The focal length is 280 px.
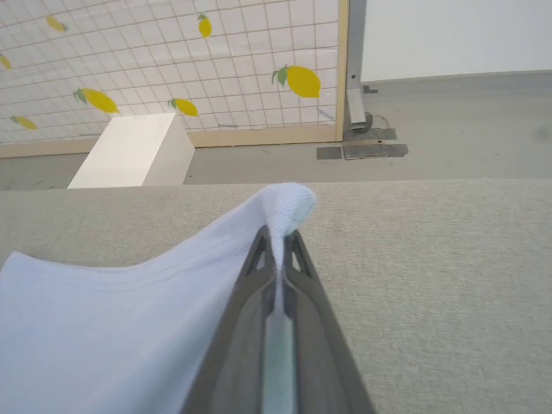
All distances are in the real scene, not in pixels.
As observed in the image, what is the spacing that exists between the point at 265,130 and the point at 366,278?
0.68 metres

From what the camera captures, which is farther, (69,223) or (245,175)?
(245,175)

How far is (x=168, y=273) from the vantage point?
9.63 inches

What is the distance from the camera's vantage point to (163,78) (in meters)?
0.73

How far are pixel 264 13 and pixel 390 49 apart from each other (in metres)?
0.40

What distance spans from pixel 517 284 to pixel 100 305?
34.1 centimetres

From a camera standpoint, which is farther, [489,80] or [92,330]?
[489,80]

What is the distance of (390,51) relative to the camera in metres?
0.80

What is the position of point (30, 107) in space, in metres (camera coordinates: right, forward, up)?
(-0.781, 0.850, 0.318)

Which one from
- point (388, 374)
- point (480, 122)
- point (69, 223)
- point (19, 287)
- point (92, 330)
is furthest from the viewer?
point (480, 122)

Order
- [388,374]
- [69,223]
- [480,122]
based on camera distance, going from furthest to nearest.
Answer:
[480,122]
[69,223]
[388,374]

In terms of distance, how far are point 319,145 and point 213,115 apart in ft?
1.06

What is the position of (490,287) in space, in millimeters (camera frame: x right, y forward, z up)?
(165, 218, -62)

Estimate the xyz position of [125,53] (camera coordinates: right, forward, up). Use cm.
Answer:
(-37.5, 68.2, 38.2)

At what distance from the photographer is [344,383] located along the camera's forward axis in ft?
0.17

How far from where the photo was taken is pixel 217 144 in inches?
35.67

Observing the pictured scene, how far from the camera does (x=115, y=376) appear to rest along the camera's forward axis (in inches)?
7.83

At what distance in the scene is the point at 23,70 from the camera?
2.422 feet

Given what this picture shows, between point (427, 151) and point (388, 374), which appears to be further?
point (427, 151)

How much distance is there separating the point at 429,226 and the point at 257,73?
23.20 inches

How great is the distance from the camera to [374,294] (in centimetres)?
22.4

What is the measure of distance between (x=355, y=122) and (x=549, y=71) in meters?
0.59

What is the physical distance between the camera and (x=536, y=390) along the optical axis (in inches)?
6.86
